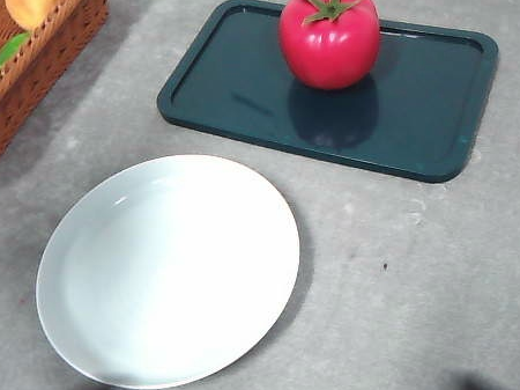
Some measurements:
Question: How wide is the plate at (168, 271), so I know how far to open the claw?
Answer: 0.184 m

Question: Estimate the real-world distance between the basket at (12, 92) and the plate at (168, 271).
Answer: 0.217 m

